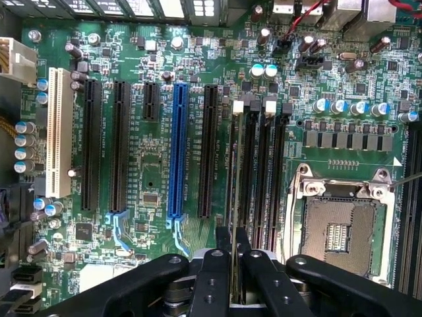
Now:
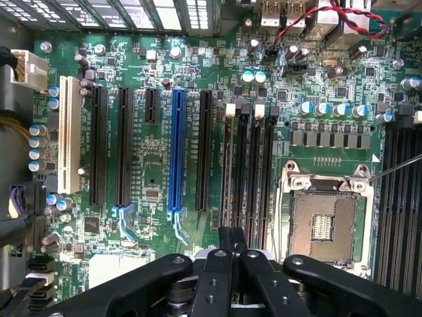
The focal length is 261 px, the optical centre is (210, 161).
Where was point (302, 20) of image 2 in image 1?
[320, 6]
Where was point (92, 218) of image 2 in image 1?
[84, 225]
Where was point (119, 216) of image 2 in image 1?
[113, 223]
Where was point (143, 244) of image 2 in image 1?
[140, 254]
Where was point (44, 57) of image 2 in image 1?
[33, 47]
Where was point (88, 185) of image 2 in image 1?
[79, 189]
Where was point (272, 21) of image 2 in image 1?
[286, 8]
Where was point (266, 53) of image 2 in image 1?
[278, 43]
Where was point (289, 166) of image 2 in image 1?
[301, 169]
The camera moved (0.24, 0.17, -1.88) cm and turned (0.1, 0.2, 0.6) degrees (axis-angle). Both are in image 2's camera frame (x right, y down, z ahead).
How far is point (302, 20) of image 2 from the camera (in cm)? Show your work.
Same point in image 1: (320, 6)
Lens distortion: small
Without the rotation = (320, 6) rotated by (-0.1, -0.2, -0.6) degrees = (317, 6)
Disparity in x = 317 - 302 = 15 px
Pixels from centre = 317 - 210 = 107 px
Depth = (focal length * move right - pixels from centre * move ahead) / disparity = (261 * 0.24 - 107 * (-1.88)) / 15 = (62.64 - (-201.16)) / 15 = 263.8 / 15 = 17.6 cm
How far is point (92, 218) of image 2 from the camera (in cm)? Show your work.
Same point in image 1: (84, 225)
Lens distortion: small
Without the rotation = (84, 225) rotated by (-0.1, -0.2, -0.6) degrees = (84, 227)
Disparity in y = 227 - 218 = 9 px, too small to triangulate
Depth: about 20.5 cm
